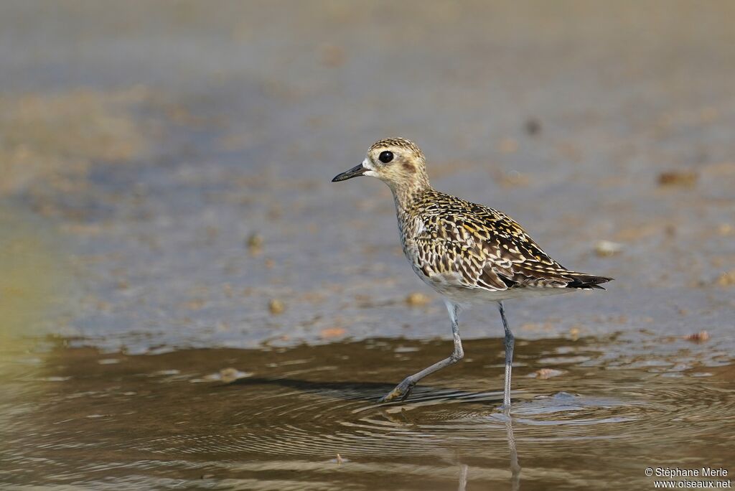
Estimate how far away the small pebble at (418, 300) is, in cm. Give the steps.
Edges: (404, 300), (429, 300)
Actual size ≈ 21.3 cm
Size in the image = 429 − 404 = 25 px
Focal length ≈ 1190 px
Depth = focal length × actual size / size in the image = 1190 × 21.3 / 25 = 1013.9 cm
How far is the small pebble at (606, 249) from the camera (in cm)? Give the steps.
Edges: (594, 246), (621, 250)
Actual size ≈ 25.3 cm
Size in the image = √((621 − 594)² + (250 − 246)²) = 27 px
Depth = focal length × actual size / size in the image = 1190 × 25.3 / 27 = 1115.1 cm
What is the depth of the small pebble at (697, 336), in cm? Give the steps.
Edges: (686, 340), (708, 333)
Actual size ≈ 17.2 cm
Size in the image = √((708 − 686)² + (340 − 333)²) = 23 px
Depth = focal length × actual size / size in the image = 1190 × 17.2 / 23 = 889.9 cm
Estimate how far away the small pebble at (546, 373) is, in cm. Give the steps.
Edges: (529, 374), (563, 374)
Actual size ≈ 23.5 cm
Size in the image = 563 − 529 = 34 px
Depth = focal length × actual size / size in the image = 1190 × 23.5 / 34 = 822.5 cm
